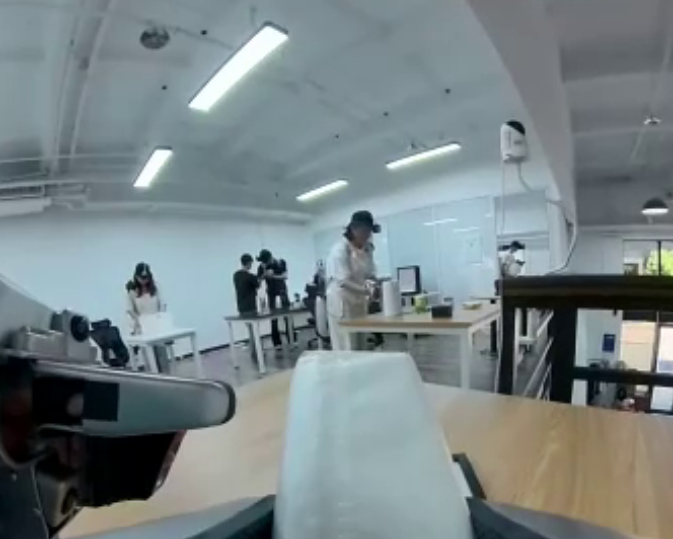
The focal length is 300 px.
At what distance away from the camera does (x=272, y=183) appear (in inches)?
266.80

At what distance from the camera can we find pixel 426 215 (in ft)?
18.516

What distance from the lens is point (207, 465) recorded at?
43.6cm

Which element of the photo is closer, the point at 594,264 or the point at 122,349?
the point at 122,349

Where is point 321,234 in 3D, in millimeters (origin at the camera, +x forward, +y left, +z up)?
(6647, 320, 749)

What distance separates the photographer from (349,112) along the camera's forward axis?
4.639m

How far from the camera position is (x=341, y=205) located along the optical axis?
6707mm

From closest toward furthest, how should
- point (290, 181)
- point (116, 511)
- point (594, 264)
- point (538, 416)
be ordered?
point (116, 511) → point (538, 416) → point (594, 264) → point (290, 181)

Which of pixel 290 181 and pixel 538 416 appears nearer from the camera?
pixel 538 416

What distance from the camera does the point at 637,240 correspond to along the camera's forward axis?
439.7 centimetres

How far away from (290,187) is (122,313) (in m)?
4.153

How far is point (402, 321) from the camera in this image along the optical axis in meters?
1.908

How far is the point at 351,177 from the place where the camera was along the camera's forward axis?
656.5 centimetres

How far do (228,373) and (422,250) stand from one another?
3.931m

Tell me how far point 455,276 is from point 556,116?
3386 mm

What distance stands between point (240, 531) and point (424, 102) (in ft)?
16.650

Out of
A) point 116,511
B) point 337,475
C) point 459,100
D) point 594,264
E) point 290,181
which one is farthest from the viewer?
point 290,181

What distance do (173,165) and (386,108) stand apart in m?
3.637

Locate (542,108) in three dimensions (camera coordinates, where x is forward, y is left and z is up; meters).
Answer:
(2.012, -1.466, 1.306)

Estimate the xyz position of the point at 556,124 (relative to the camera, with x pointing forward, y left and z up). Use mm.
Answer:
(2289, -1812, 1371)

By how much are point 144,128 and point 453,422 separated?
5.340 m

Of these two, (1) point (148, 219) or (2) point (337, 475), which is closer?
(2) point (337, 475)

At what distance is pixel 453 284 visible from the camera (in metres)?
5.244
